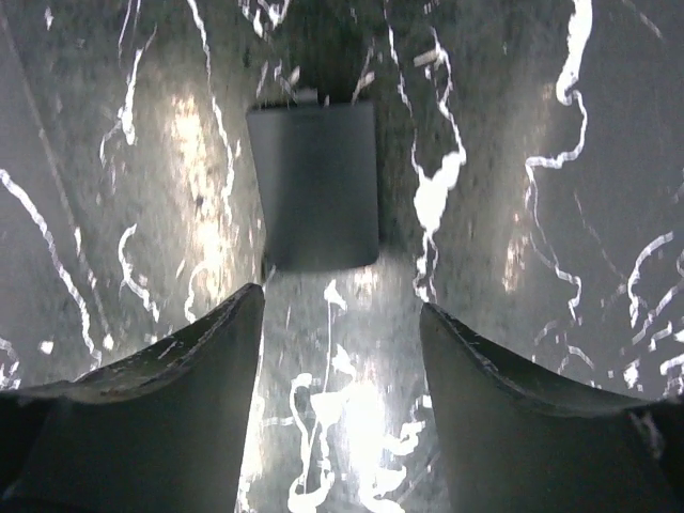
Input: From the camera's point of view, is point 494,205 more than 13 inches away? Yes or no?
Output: No
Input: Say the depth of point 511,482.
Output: 2.8 inches or so.
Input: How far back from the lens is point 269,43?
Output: It's roughly 4.7 inches from the lens.
